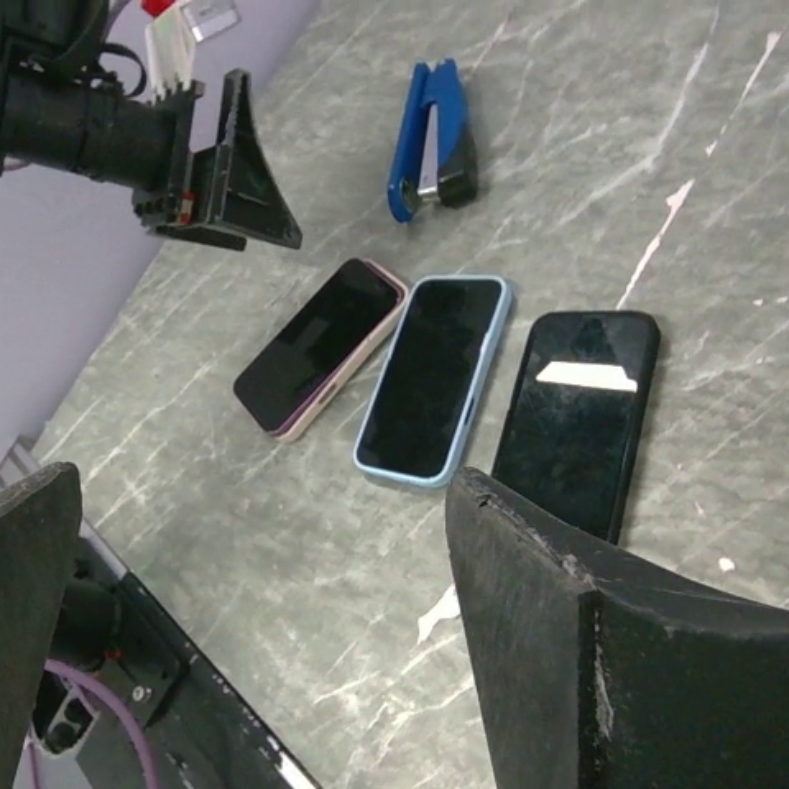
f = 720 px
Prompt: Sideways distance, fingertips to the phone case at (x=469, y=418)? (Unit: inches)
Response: 4.7in right.

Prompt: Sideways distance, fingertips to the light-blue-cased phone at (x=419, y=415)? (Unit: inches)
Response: 3.6in right.

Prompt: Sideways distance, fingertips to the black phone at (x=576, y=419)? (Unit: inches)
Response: 6.6in right.

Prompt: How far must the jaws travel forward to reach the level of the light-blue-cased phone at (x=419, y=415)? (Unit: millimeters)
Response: That'd be 211mm.

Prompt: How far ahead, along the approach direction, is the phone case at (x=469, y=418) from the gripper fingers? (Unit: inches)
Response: About 7.8in, forward only.

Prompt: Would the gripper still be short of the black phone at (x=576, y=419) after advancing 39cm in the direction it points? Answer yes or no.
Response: No

